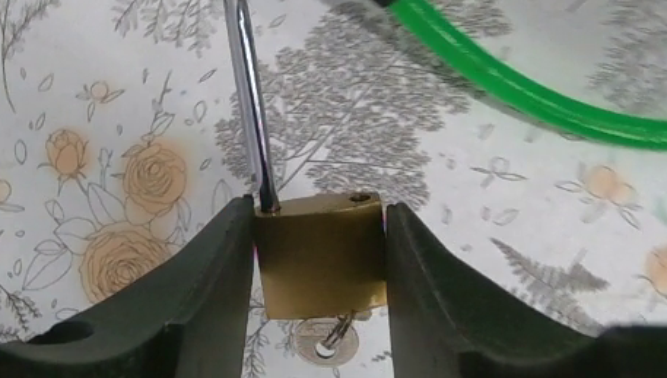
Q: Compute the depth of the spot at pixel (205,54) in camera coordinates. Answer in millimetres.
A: roughly 259 millimetres
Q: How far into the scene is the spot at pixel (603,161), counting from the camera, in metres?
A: roughly 0.254 metres
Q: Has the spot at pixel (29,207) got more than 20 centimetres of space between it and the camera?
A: yes
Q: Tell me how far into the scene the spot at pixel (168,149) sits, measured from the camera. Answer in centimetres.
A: roughly 26.1 centimetres
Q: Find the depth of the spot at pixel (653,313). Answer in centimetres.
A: roughly 25.7 centimetres
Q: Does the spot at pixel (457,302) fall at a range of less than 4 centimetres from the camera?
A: no
